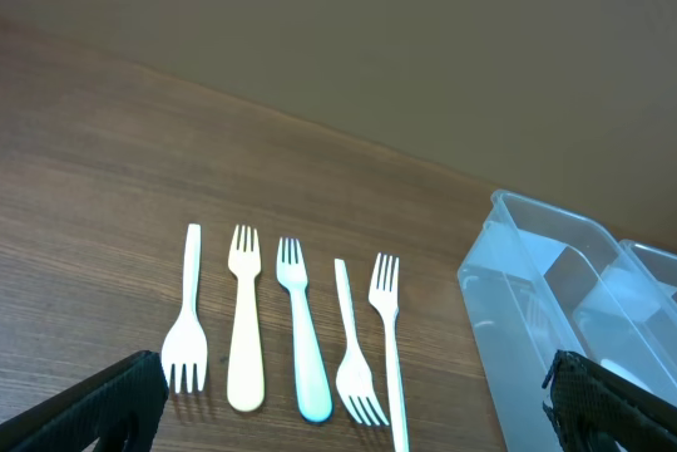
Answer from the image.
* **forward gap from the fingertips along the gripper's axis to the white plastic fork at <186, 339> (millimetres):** 130
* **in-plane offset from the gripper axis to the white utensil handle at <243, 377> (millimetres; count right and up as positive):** (-73, -124)
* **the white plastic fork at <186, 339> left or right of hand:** left
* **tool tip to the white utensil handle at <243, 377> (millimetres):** 185
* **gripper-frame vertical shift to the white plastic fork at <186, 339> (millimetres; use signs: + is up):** -106
